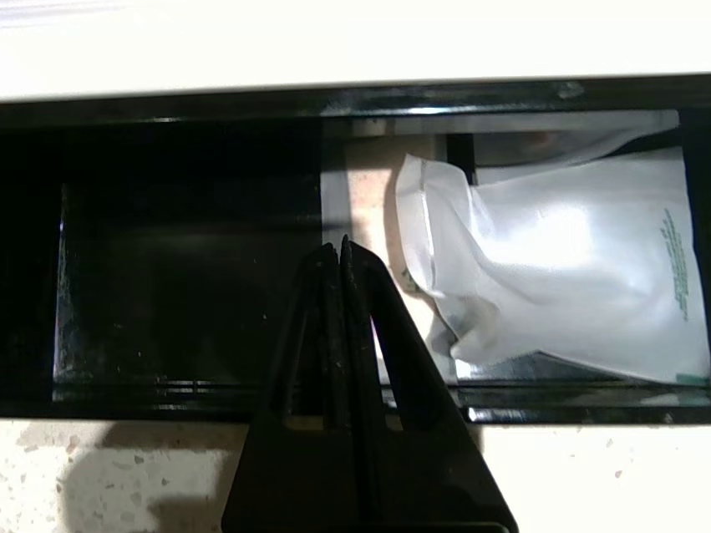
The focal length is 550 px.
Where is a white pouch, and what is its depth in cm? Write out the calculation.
Position in the image: (551, 255)
Opposite edges: (409, 273), (696, 266)
Size in pixels = √((696 − 409)² + (273 − 266)²) = 287 px
Real size ≈ 7.7 cm
Distance = focal length × real size ÷ size in pixels = 550 × 7.7 ÷ 287 = 14.8 cm
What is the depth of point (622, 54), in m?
0.124
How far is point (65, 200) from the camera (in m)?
0.190
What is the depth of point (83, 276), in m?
0.188
